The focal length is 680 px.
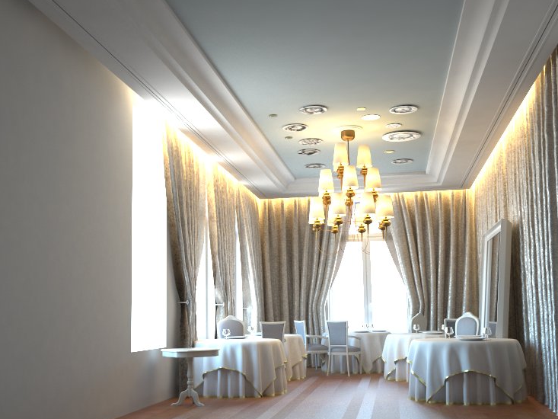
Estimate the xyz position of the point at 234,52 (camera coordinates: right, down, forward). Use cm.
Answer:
(-53, -186, 808)

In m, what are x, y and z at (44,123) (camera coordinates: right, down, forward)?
(-2.34, -0.86, 6.69)

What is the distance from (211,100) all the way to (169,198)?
1.78 m

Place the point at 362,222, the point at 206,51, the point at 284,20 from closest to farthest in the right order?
the point at 284,20, the point at 206,51, the point at 362,222

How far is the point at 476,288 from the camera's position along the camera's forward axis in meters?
15.6

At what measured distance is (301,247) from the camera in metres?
16.5

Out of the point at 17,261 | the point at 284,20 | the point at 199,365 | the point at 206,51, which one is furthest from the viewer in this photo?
the point at 199,365

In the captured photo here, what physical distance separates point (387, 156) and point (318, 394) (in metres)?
5.29

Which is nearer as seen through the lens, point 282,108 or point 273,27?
point 273,27

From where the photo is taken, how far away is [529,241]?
31.8 feet

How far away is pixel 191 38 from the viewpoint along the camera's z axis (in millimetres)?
7610

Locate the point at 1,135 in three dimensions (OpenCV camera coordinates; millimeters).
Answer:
(-2455, -656, 5915)

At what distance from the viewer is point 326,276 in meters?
15.9

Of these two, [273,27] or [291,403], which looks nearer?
[273,27]

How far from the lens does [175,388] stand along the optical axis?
1025 cm

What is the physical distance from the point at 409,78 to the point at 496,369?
408 centimetres

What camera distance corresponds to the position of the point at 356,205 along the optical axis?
1183cm

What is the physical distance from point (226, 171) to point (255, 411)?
6310 mm

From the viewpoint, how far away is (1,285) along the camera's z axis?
227 inches

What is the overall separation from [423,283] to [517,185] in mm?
5561

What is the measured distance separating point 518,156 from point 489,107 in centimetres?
114

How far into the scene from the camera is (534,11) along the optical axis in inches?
262

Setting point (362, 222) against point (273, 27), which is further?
point (362, 222)
